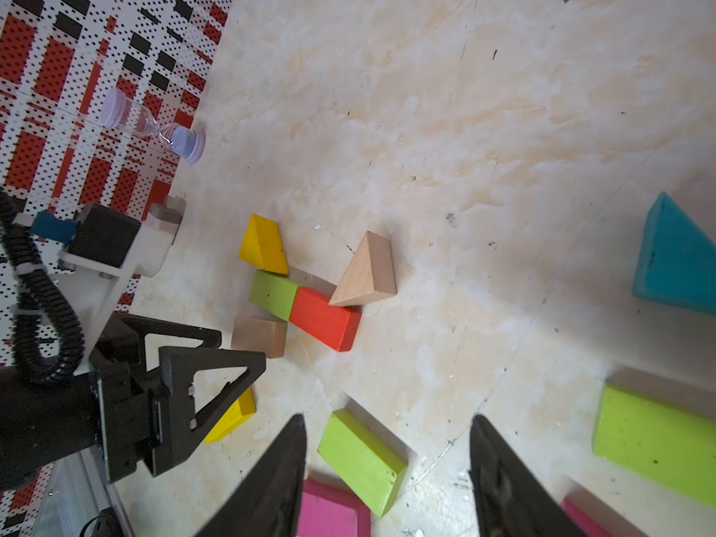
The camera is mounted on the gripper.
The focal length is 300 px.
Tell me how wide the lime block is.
about 3.5 centimeters

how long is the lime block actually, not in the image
about 6.1 centimeters

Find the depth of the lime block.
about 19.8 centimeters

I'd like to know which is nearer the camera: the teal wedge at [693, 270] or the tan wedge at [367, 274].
the teal wedge

